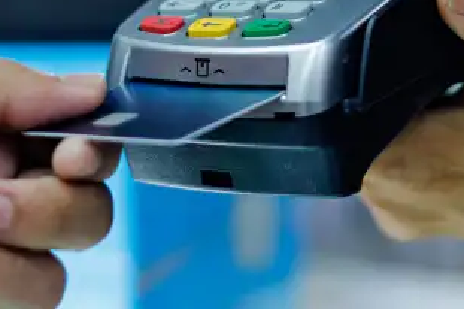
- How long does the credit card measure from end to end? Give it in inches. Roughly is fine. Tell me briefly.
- Taking its longest dimension, the credit card measures about 3 inches.
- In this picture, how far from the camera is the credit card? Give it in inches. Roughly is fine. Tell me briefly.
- The distance from the camera to the credit card is 19 inches.
